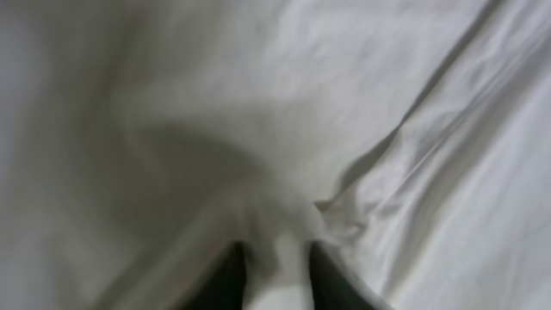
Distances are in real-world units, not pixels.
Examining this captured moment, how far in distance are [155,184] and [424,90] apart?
144 millimetres

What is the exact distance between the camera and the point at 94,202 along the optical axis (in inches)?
5.86

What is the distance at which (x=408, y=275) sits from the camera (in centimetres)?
13.2

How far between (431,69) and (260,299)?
13.8 cm

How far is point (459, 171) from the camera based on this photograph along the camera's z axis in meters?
0.132

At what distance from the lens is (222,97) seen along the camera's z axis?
0.473 feet

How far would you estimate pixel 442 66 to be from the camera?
0.446ft

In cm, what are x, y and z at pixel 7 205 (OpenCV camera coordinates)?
(-15.0, 2.8, 15.4)

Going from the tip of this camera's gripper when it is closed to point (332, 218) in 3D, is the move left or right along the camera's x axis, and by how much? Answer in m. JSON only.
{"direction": "right", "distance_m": 0.028}

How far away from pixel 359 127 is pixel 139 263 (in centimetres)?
13.4

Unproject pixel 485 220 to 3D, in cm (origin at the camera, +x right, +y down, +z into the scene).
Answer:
(9.8, 3.1, 13.1)

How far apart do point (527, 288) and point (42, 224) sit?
9.71 inches

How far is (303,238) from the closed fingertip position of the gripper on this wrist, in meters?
0.042

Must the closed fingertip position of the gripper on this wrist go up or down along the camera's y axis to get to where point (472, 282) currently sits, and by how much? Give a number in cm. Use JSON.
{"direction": "down", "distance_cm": 2.7}

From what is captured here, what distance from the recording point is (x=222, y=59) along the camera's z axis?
14.4 centimetres

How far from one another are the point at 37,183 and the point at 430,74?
8.47 inches

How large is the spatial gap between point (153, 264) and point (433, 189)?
145mm

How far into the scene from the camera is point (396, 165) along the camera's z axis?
134 millimetres

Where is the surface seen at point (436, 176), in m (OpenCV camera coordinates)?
(0.076, 0.010, 0.133)

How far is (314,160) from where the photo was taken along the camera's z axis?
14.0 cm

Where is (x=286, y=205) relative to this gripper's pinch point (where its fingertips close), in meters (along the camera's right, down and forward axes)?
(0.005, -0.009, 0.042)

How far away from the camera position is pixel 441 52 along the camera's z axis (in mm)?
136
